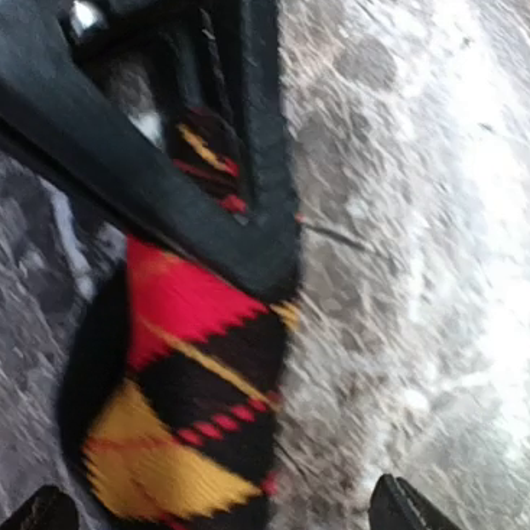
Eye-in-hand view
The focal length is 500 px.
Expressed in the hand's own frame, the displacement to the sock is 0.4 in to the left, 0.8 in up and 0.4 in forward.
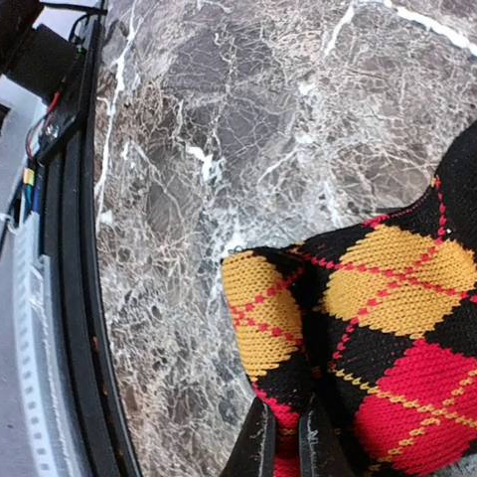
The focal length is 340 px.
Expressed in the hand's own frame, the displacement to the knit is 1.5 in to the right, 1.4 in up and 0.1 in back.
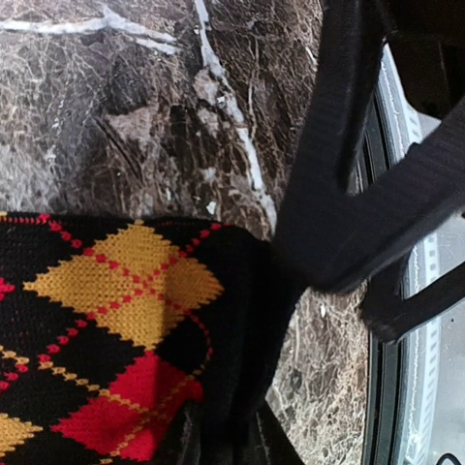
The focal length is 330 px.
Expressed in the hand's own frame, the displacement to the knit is 1.5 in to the left, 1.4 in up and 0.3 in back.
